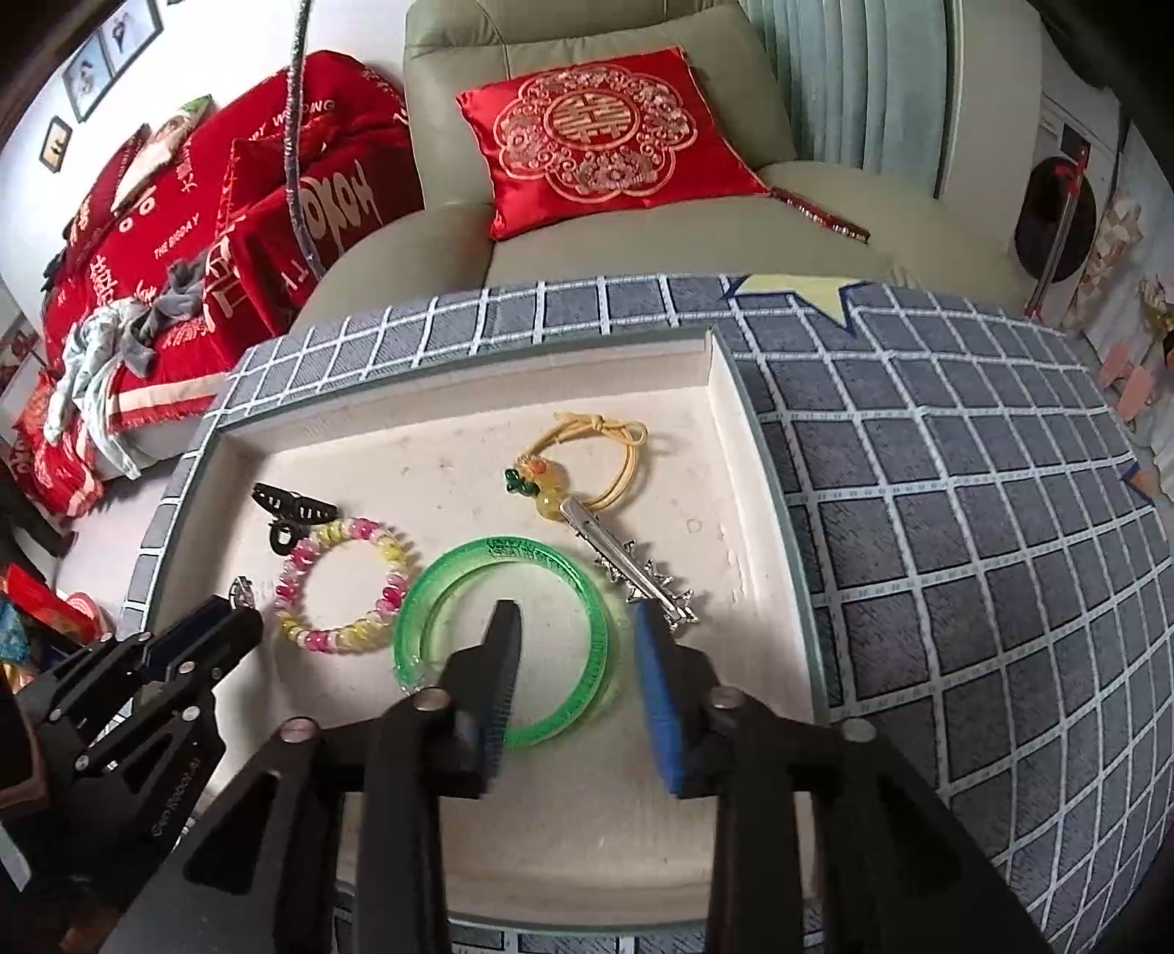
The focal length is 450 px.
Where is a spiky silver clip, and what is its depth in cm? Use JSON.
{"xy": [617, 558], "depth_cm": 15.8}
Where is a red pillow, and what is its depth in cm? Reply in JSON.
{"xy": [625, 130], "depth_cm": 49.3}
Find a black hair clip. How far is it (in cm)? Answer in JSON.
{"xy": [295, 511], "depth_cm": 18.2}
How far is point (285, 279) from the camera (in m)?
0.561
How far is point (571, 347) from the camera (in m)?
0.188
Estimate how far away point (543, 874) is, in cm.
11.0
